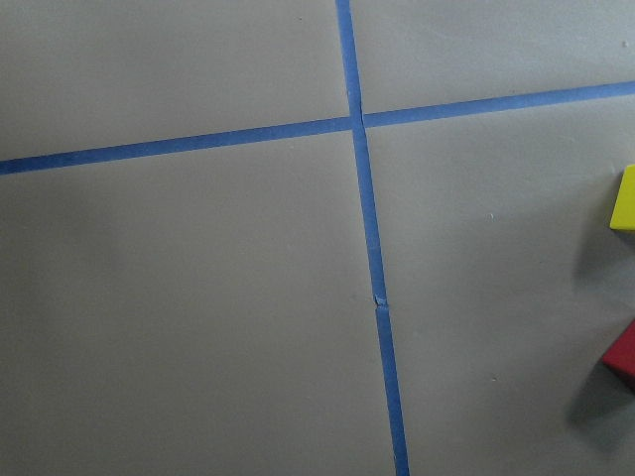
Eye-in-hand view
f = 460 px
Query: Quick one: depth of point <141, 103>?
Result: 329 millimeters.
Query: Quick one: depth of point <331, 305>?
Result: 339 millimeters.
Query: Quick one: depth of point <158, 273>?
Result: 334 millimeters.
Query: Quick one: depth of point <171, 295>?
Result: 335 millimeters.
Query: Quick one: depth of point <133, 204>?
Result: 331 millimeters.
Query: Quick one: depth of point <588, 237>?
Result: 344 millimeters.
